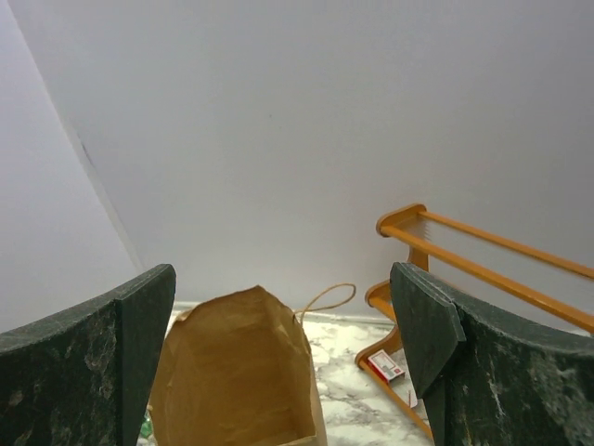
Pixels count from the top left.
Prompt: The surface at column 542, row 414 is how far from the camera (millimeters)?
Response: 63 mm

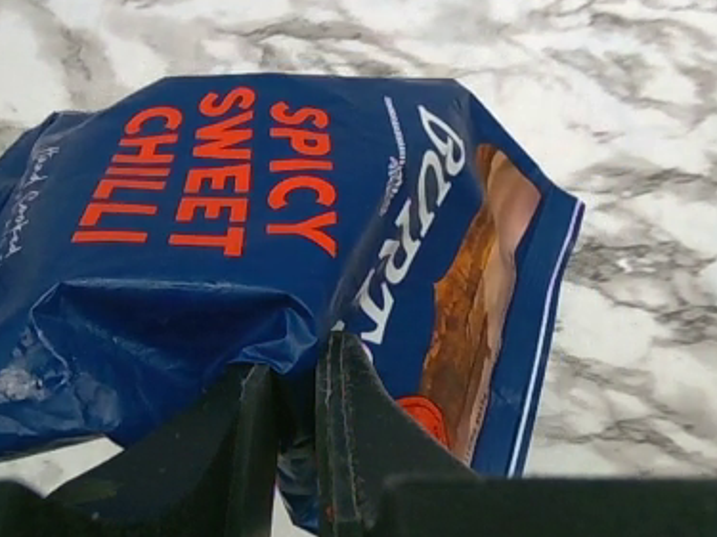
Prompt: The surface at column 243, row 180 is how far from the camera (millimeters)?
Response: 143 mm

